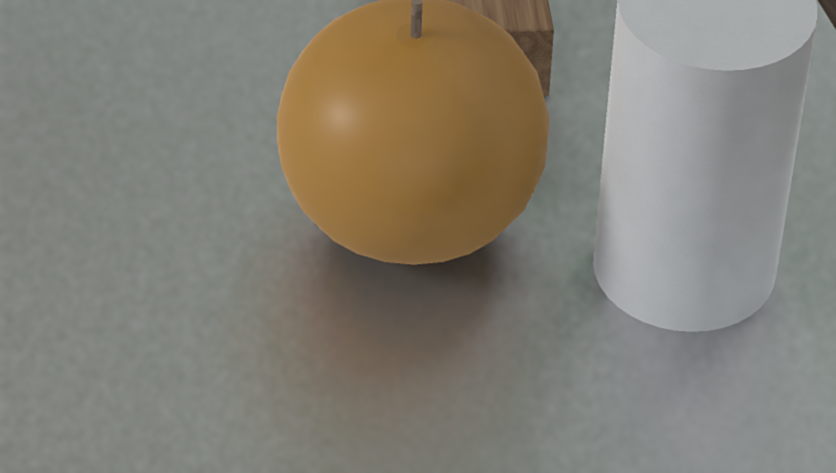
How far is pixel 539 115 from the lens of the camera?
657mm

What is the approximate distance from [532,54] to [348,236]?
0.085 metres

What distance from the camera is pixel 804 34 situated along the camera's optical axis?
0.618m

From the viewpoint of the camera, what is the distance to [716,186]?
63.4cm

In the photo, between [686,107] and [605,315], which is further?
[605,315]

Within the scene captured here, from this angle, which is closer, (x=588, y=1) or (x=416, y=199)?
(x=416, y=199)

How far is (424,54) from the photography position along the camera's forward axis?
645 mm

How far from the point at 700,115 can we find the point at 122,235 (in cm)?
15.0

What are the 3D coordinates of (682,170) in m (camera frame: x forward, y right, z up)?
(0.632, 0.059, 0.015)

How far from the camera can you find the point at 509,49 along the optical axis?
658 mm

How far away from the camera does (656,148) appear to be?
631mm

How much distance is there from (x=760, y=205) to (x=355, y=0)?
152 millimetres

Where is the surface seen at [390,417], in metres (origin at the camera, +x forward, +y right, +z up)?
(0.646, -0.006, -0.041)

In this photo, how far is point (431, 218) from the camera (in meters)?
0.647

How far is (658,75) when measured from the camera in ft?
2.024

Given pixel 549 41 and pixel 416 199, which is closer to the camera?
pixel 416 199

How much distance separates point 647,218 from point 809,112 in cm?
9.3

